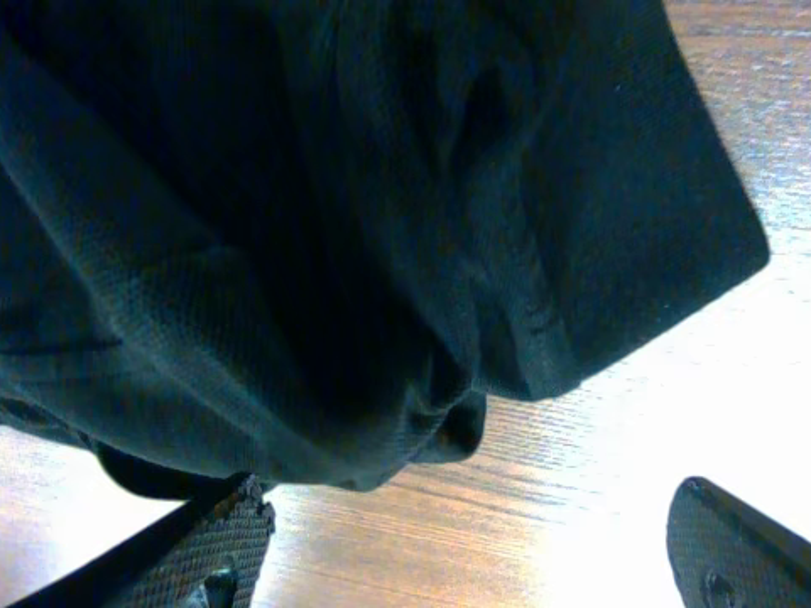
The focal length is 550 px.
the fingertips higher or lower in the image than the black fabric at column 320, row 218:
lower
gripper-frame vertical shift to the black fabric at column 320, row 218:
up by 1.3 in
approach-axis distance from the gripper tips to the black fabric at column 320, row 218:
2.3 in
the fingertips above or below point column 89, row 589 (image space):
above
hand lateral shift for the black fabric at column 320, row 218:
left by 1.4 in
